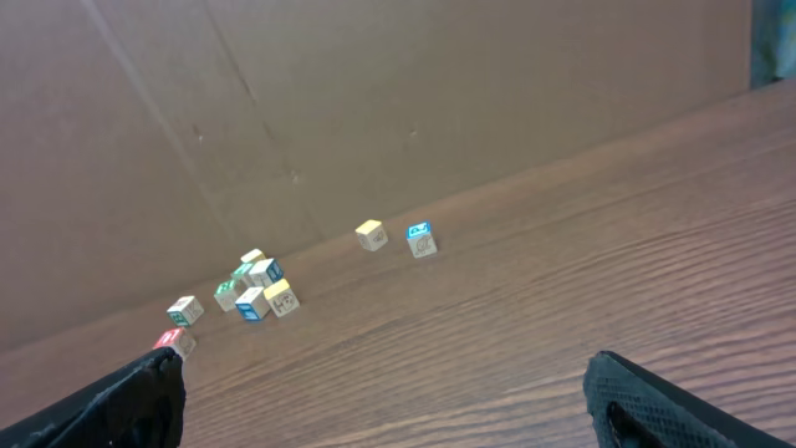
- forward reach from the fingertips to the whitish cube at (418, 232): 374 mm
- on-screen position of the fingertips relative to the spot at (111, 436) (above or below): above
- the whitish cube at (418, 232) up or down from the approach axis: down
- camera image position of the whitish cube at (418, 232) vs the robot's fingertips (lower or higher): higher
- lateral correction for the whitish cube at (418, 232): 26 mm to the right
